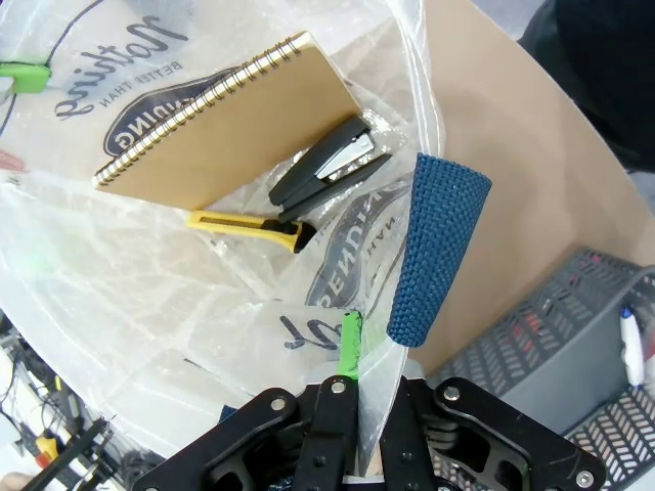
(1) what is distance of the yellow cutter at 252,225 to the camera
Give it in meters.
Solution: 0.348 meters.
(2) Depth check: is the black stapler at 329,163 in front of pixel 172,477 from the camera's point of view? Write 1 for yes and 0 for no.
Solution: 0
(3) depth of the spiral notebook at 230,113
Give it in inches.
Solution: 9.2 inches.
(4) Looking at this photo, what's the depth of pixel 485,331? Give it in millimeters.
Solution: 360 millimeters.
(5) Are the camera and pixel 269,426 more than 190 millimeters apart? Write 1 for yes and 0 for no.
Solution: 0
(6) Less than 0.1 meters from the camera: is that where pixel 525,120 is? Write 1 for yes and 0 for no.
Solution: 0
